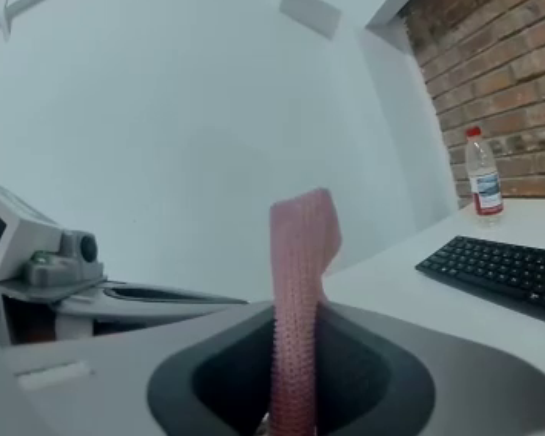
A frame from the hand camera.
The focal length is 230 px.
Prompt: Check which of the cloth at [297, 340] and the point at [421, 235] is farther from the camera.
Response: point at [421, 235]

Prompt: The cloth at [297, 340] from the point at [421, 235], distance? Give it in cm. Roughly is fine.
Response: 58

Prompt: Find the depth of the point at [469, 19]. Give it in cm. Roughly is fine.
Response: 35

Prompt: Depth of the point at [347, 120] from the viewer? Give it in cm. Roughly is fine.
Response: 74

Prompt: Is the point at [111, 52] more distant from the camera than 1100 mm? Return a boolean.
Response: False

